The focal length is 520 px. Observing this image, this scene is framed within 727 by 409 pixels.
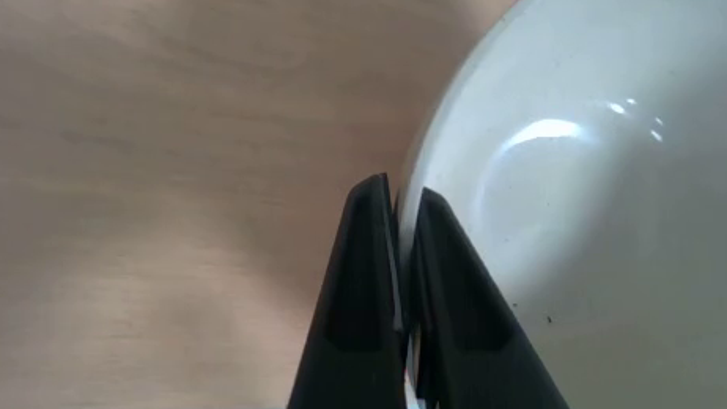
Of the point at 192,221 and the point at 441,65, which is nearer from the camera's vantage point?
the point at 192,221

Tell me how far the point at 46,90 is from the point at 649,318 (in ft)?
0.608

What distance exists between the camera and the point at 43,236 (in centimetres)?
11.3

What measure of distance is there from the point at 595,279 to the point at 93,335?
0.491 ft

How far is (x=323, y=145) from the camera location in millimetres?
155

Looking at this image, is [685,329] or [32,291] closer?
[32,291]

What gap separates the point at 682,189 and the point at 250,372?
0.146m

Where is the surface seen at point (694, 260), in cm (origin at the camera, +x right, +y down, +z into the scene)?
(10.8, 1.8, 16.7)

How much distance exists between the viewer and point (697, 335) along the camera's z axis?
16.2cm

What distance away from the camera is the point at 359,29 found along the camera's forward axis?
0.170m

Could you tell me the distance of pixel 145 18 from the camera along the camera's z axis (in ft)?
0.442

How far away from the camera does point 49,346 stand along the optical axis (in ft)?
0.361

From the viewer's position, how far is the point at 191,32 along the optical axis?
0.460 feet

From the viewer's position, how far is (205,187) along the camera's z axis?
134 millimetres

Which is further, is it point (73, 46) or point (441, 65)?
point (441, 65)

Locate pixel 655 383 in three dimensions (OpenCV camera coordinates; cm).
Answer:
(9.1, 5.6, 15.8)

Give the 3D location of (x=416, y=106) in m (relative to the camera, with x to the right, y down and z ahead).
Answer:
(0.018, -0.033, 0.175)

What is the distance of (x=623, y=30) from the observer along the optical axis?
14.2cm

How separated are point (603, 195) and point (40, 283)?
16.4 centimetres

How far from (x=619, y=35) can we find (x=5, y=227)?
160 mm
